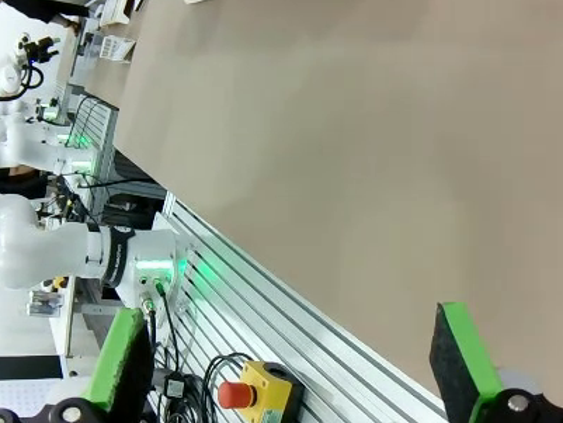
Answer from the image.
**Question:** Which one is closer up, point [438, 108] or point [219, 132]?
A. point [219, 132] B. point [438, 108]
**Answer:** B.

**Question:** Which one is closer up, point [55, 169] or point [319, 61]?
A. point [55, 169] B. point [319, 61]
**Answer:** B.

**Question:** Which one is closer up, point [298, 99] or point [218, 301]?
A. point [298, 99] B. point [218, 301]
**Answer:** A.

**Question:** If I'm looking through this camera, how far away is point [113, 99]?
A. 205.5 centimetres B. 667.6 centimetres C. 370.4 centimetres
**Answer:** A.

**Question:** So how far is point [219, 132] from point [298, 99]?
A. 25.7 centimetres B. 17.1 centimetres
**Answer:** B.

**Question:** What is the Euclidean distance between point [438, 108] and point [113, 99]?
A. 704.8 centimetres B. 193.8 centimetres C. 369.6 centimetres D. 101.6 centimetres
**Answer:** B.

**Question:** how far between point [319, 61] and point [218, 301]
A. 54.7 centimetres B. 77.9 centimetres
**Answer:** A.

